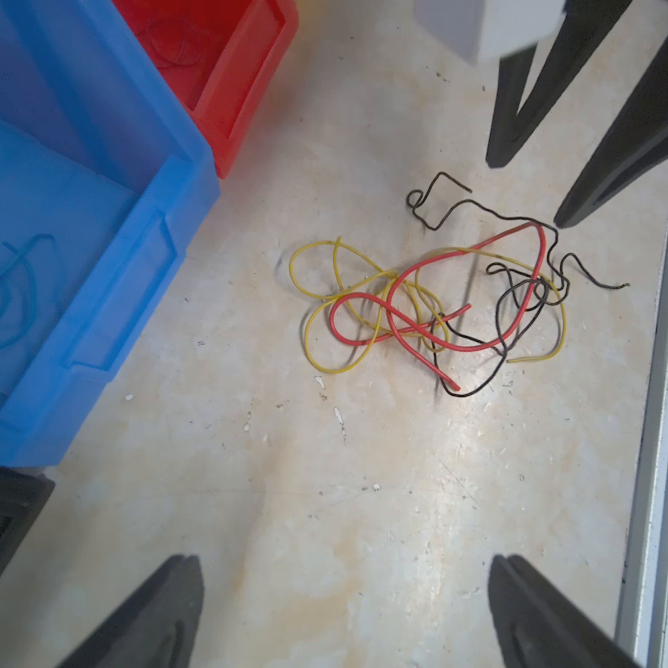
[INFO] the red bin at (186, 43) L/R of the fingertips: Left.
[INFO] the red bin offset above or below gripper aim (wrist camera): Up by 14.8 centimetres.
